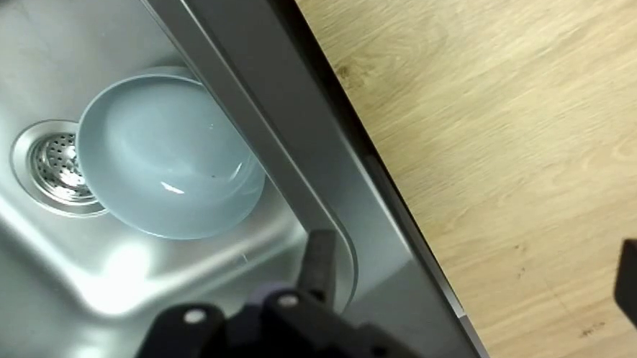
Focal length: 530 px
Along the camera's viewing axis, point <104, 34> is 55.7 cm out.
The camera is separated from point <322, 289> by 12.7 cm.
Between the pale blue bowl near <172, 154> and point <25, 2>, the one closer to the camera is point <25, 2>.
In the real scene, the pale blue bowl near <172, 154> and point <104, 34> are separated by 14.1 cm, point to point.
